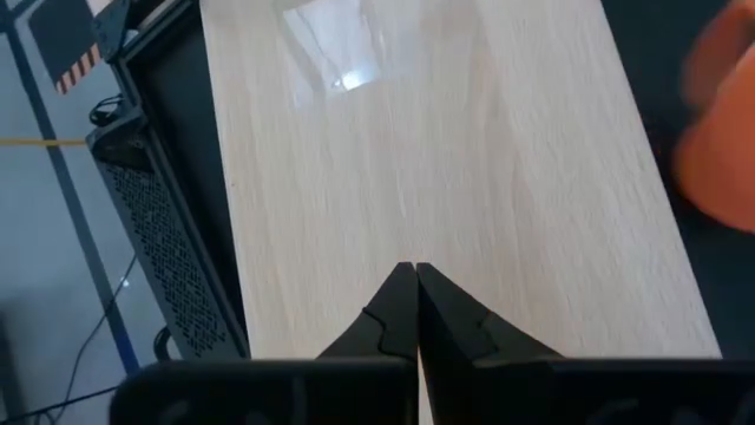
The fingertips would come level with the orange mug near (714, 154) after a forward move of 130 mm.
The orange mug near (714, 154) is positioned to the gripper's right.
